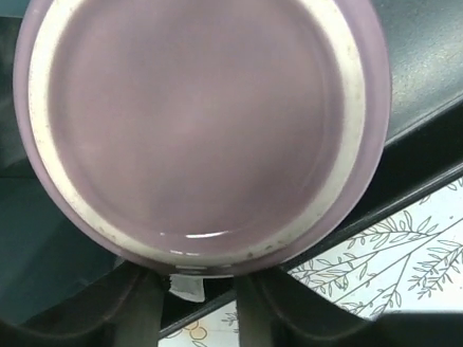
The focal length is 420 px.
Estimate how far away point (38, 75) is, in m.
0.09
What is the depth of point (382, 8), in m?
0.15
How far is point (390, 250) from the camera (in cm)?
18.4
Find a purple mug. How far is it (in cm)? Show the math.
Position in the image: (203, 103)
Opposite edges: (17, 116), (388, 116)
Size in pixels = 388 − 17 = 371 px
Physical size ≈ 8.5 cm
Distance = focal length × physical size / size in pixels = 420 × 8.5 / 371 = 9.6 cm
